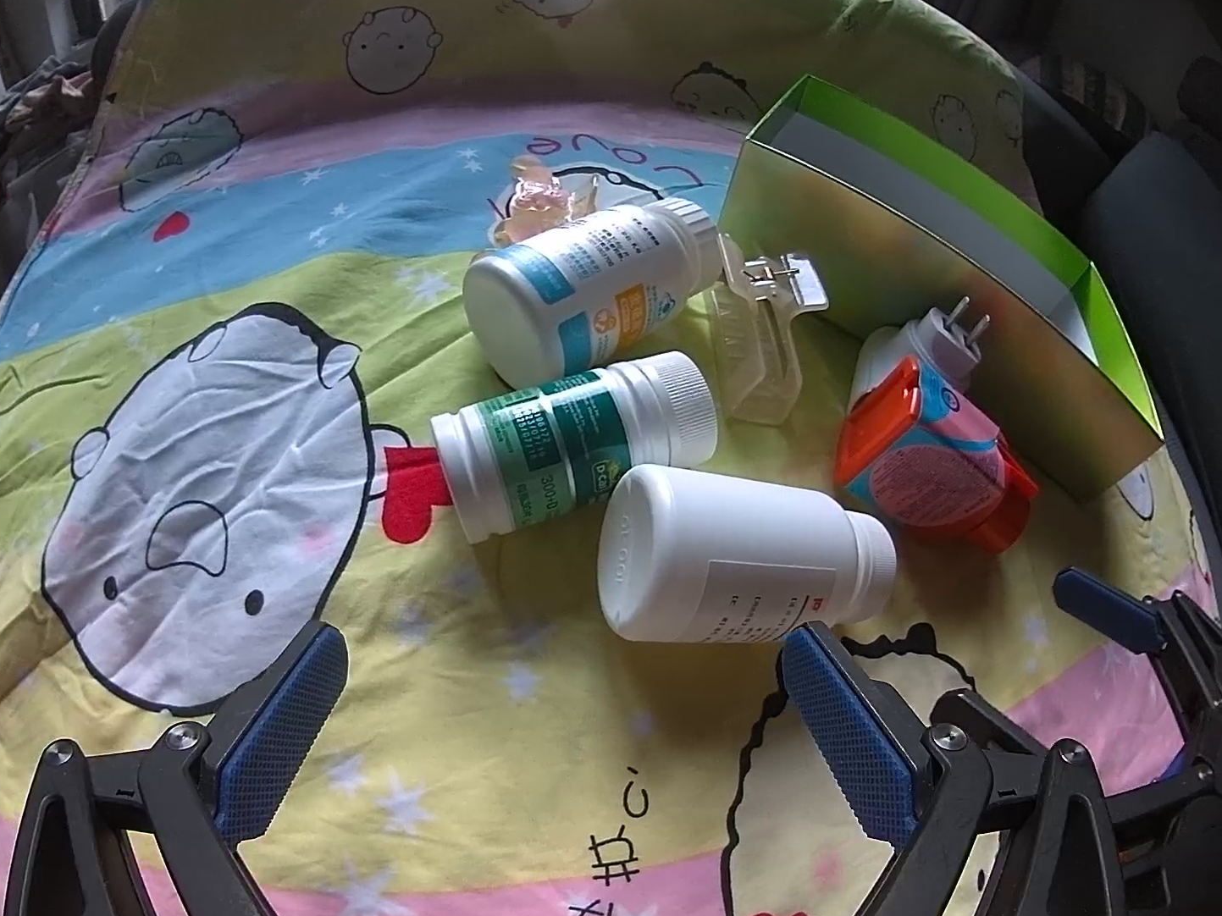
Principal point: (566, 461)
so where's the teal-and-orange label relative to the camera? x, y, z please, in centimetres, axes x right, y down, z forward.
0.4, -5.6, 15.6
